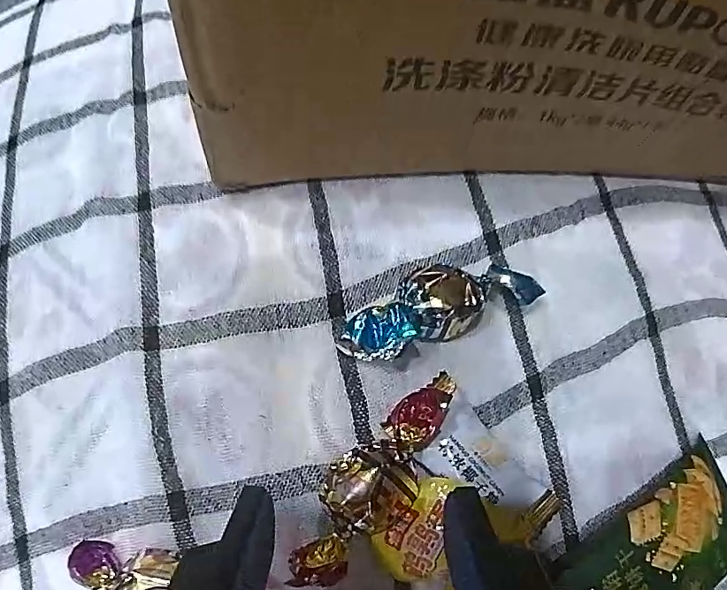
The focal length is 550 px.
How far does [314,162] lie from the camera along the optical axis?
0.173 metres

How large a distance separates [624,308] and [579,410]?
0.145ft

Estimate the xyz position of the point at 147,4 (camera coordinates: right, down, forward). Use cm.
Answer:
(-10.3, -14.5, 22.4)

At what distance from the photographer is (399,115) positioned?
155mm

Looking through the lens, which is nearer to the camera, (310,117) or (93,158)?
(310,117)

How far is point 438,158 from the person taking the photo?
180 mm

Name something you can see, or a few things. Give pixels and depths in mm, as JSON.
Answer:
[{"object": "purple sweet", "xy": [99, 563], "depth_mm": 127}, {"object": "blue-and-gold sweet", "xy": [426, 311], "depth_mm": 158}, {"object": "green cracker packet", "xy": [665, 540], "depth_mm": 141}, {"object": "checked cloth", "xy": [11, 293], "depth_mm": 165}, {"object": "yellow packet", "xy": [409, 545], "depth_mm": 135}, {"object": "red sweet", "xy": [316, 558], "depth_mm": 136}]

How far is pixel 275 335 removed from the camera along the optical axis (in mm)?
167

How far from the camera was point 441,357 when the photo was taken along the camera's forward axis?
0.555 ft

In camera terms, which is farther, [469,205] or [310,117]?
[469,205]

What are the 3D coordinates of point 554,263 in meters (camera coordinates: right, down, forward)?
(0.068, -0.012, 0.186)

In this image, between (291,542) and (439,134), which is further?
(439,134)

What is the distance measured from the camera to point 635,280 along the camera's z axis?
0.615ft

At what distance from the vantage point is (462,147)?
6.88 inches

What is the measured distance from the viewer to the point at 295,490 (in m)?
0.150

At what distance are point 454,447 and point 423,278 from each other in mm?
51

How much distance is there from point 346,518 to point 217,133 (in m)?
0.114

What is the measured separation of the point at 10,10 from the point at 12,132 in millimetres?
106
